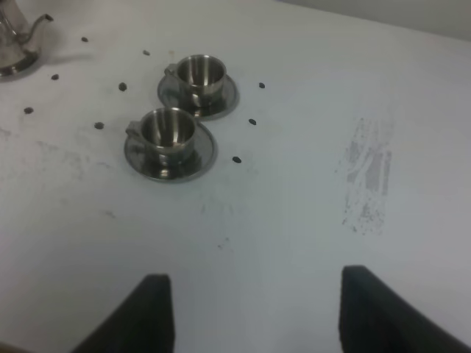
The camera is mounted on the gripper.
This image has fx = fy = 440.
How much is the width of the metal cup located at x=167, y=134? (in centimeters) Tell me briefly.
I'd put it at 6 centimeters.
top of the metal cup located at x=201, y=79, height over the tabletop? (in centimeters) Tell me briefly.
Its top is 4 centimeters up.
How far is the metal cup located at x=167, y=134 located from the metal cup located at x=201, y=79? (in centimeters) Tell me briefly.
About 11 centimeters.
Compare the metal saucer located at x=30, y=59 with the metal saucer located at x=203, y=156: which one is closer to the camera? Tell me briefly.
It looks like the metal saucer located at x=203, y=156 is nearer.
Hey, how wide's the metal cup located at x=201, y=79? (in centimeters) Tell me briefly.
The metal cup located at x=201, y=79: about 6 centimeters.
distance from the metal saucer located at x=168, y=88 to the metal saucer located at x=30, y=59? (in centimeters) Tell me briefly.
Roughly 18 centimeters in a straight line.
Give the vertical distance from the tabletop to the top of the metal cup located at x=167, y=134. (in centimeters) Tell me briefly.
Its top is 4 centimeters up.
